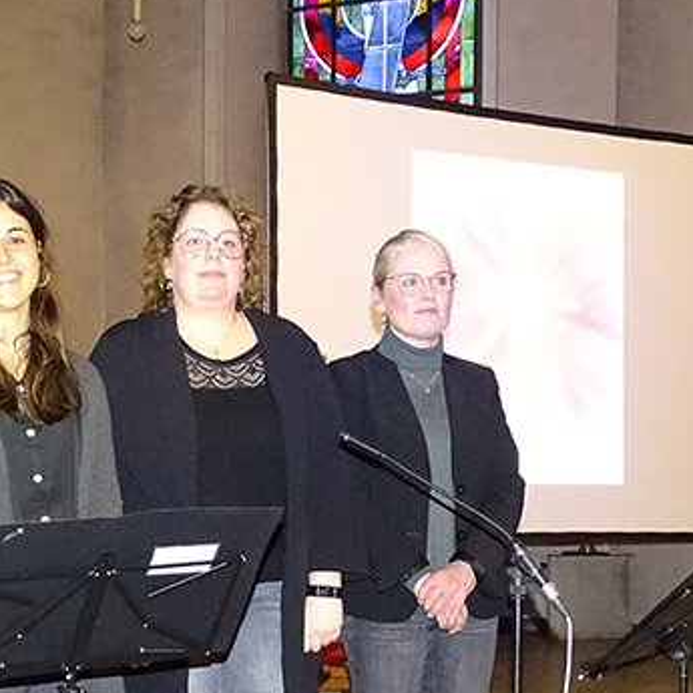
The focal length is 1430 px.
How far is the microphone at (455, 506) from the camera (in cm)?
215.2
